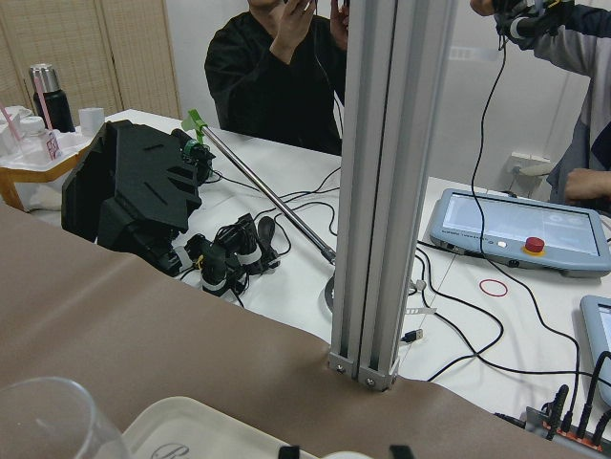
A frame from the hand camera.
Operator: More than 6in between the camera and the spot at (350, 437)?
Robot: Yes.
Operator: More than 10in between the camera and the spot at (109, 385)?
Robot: Yes.
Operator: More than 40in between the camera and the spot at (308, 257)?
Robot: No.
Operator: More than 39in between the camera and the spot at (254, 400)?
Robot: No.
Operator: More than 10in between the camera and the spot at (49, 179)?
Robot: Yes.
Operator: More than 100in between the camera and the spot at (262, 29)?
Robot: No.
